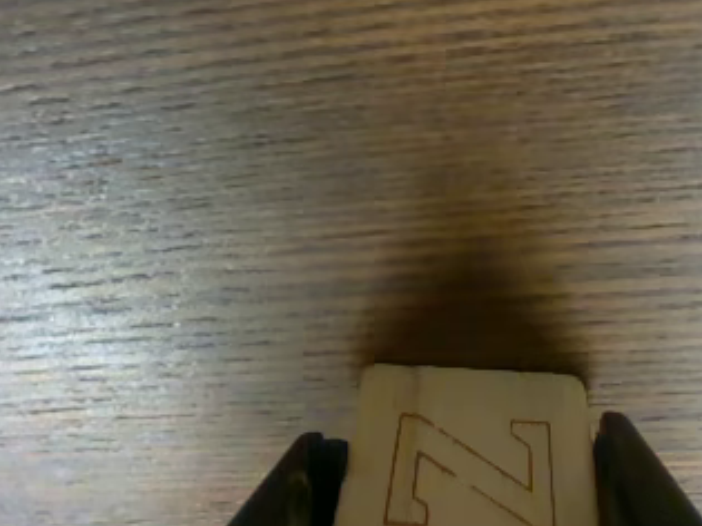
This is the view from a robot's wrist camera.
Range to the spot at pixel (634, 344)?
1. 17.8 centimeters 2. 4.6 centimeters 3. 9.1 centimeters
3
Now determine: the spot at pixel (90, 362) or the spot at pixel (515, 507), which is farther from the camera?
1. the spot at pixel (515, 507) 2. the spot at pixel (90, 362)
2
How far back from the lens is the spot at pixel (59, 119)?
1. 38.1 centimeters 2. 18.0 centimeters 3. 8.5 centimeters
3
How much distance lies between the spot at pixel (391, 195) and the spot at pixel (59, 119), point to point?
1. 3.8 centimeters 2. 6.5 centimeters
1
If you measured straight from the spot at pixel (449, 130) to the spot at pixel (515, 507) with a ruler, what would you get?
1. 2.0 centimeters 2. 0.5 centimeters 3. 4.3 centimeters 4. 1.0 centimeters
3
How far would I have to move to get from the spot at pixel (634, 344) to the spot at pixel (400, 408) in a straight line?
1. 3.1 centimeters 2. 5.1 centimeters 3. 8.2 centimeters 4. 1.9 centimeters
1
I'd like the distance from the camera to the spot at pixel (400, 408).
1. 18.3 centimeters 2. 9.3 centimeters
2
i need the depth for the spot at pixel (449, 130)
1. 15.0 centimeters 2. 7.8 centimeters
2
